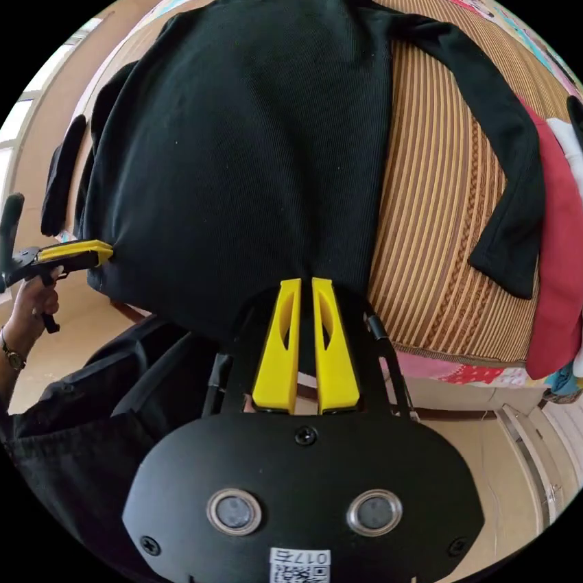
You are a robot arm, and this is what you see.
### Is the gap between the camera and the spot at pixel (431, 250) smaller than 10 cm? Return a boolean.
false

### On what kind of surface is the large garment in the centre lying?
The garment is lying on a striped brown and tan fabric covering.

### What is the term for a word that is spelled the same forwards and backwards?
Such a word is called a palindrome.

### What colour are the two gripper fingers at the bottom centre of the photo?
The two gripper fingers are yellow.

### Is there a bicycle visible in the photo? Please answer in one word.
No

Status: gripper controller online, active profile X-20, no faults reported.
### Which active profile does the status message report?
Profile X-20

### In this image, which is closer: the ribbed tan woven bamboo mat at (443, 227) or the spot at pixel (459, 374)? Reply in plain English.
The nearer one is the ribbed tan woven bamboo mat at (443, 227).

